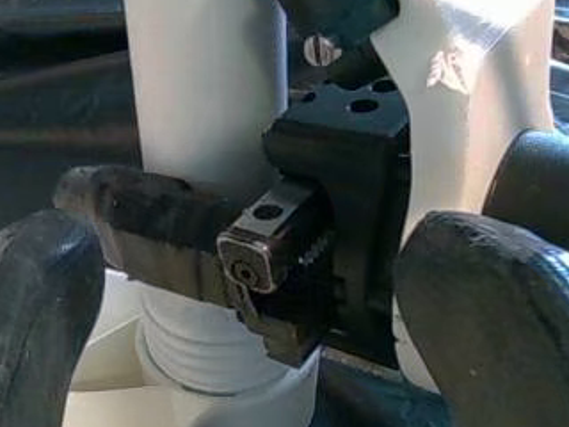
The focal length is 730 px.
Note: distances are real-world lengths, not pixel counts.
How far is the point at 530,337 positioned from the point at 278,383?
134mm

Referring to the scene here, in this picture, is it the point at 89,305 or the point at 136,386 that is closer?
the point at 89,305

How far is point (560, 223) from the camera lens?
0.429 feet

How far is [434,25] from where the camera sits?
0.400 feet

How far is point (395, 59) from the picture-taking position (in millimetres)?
129

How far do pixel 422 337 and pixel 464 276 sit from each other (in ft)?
0.056

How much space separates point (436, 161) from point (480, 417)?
5.5 cm

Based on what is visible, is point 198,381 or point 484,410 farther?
point 198,381

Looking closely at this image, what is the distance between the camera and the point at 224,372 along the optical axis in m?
0.192

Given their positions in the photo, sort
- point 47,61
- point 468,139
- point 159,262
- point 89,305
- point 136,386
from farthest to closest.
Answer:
point 47,61 → point 136,386 → point 159,262 → point 468,139 → point 89,305

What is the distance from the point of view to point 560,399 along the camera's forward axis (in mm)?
71

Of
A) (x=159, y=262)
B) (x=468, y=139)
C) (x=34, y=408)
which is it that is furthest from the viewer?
(x=159, y=262)

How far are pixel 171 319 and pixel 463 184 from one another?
0.285 feet

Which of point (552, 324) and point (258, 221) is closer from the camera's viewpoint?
point (552, 324)

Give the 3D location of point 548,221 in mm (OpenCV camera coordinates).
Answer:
(45, 1, 132)

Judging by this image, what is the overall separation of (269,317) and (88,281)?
0.218ft

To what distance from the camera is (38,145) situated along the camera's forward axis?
329 mm

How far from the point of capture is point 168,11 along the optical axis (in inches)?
5.88

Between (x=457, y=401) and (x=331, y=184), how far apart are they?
2.47 inches

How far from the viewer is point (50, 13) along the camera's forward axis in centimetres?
37.6

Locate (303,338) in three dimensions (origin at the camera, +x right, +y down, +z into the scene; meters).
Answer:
(0.003, 0.026, 0.155)

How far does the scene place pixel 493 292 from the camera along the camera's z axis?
3.24 inches

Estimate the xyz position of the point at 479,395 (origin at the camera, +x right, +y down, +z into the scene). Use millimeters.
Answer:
(22, 21, 87)
